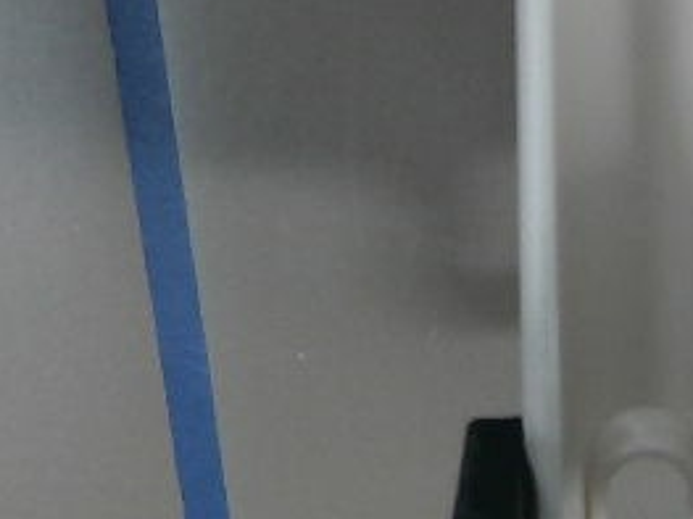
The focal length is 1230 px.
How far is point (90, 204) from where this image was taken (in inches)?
9.88

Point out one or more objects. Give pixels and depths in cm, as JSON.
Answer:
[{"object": "handle", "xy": [649, 214], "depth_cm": 14.9}]

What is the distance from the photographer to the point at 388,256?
243mm

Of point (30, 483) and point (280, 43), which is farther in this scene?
point (30, 483)

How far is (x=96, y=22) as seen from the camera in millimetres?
238

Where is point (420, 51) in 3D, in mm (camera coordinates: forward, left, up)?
(228, -13, 39)

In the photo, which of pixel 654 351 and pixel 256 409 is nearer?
pixel 654 351

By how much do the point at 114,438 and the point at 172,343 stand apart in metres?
0.025

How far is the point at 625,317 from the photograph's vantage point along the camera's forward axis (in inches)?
5.91

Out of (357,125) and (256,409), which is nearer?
(357,125)

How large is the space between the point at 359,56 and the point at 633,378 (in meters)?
0.101

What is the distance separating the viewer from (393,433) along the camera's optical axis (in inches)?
10.08

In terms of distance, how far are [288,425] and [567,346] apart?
0.390ft

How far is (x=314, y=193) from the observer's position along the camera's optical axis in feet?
0.793

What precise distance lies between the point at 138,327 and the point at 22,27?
0.204ft

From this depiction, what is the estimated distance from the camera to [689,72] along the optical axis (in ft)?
0.478

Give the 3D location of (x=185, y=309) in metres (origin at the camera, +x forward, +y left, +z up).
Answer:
(0.255, 0.031, -0.010)

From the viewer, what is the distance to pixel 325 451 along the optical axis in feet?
0.853
